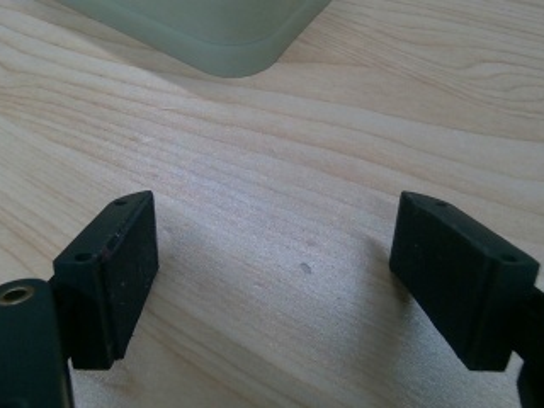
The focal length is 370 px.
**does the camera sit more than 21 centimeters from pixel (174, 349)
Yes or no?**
no

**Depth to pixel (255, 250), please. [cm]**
11 centimeters or so.

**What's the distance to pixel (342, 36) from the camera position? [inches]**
Its depth is about 6 inches.

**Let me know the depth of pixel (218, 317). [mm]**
Estimated at 99 millimeters.

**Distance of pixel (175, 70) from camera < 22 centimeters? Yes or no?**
yes

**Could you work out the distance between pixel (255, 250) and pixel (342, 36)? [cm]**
Estimated: 10 centimeters.

